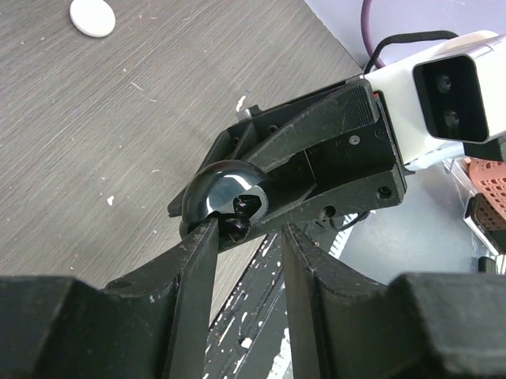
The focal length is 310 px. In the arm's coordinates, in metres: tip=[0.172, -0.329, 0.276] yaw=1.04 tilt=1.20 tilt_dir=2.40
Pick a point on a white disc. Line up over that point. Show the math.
White disc: at (92, 16)
Spot straight below the gripper: (243, 227)
Error right in the picture ≈ -0.097 m
Error up in the picture ≈ 0.278 m
Picture right, in the arm's axes = (cos(yaw), sin(yaw)) = (cos(1.04), sin(1.04)) = (0.506, 0.862)
Picture up, in the arm's axes = (-sin(yaw), cos(yaw)) = (-0.862, 0.506)
Move = error right × picture right + error up × picture up = -0.097 × (0.506, 0.862) + 0.278 × (-0.862, 0.506) = (-0.289, 0.057) m
Target = tip + move = (0.172, -0.329) + (-0.289, 0.057) = (-0.117, -0.272) m
Length of the move = √((-0.289)² + 0.057²) = 0.295 m
Lined up already (within 0.02 m)? 0.295 ≥ 0.02, so no
